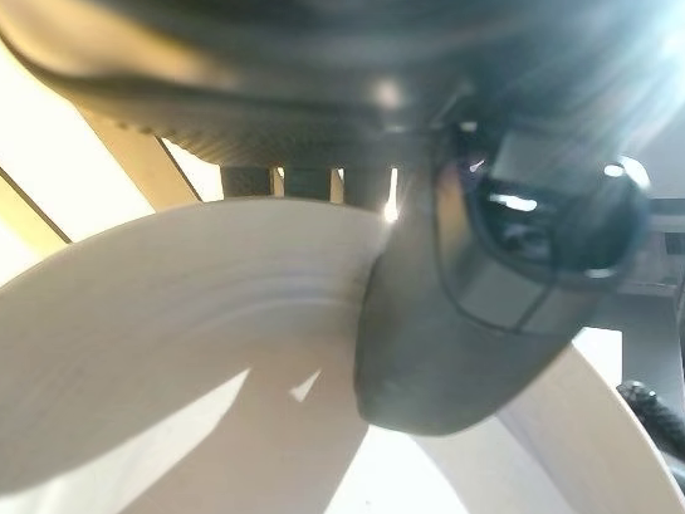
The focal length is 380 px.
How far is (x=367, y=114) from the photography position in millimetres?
67

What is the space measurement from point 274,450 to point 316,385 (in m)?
0.020

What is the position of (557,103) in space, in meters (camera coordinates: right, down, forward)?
(0.037, -0.026, 0.066)

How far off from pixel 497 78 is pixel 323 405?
8.9 centimetres

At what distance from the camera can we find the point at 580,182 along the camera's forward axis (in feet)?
0.200

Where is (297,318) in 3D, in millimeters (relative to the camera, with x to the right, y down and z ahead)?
(-13, 18, 107)

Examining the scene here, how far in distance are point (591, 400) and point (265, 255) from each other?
92mm

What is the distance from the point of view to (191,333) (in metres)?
0.099

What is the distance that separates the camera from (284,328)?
0.107 meters

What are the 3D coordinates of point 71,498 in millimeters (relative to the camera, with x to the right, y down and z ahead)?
(-61, 54, 84)

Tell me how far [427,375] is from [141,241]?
68 millimetres

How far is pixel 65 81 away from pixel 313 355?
8.2 cm

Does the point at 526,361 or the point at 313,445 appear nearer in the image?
the point at 526,361

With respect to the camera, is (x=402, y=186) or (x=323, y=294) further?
(x=323, y=294)

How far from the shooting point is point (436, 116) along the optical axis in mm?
68

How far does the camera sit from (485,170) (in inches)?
2.47

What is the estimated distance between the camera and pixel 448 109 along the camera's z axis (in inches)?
2.65

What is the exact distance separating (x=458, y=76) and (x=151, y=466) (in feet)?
0.357

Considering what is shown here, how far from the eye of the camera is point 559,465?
9.8 cm

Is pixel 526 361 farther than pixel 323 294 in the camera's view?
No

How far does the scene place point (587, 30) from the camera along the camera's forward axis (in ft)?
0.207
